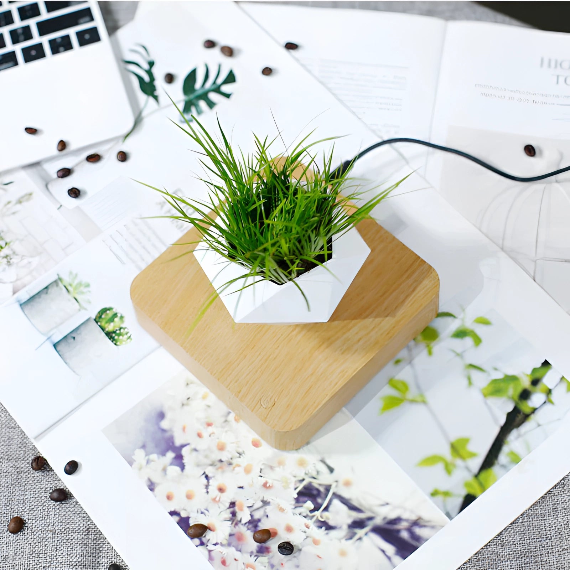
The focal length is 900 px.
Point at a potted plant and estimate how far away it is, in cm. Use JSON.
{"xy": [275, 229], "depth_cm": 43.6}
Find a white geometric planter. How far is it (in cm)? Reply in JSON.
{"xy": [288, 294], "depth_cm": 46.1}
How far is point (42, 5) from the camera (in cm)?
60.7
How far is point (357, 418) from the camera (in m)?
0.539
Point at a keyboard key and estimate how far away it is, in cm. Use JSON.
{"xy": [64, 21], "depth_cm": 60.8}
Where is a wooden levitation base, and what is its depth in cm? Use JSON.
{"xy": [290, 354], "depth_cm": 50.7}
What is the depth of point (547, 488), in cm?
52.6
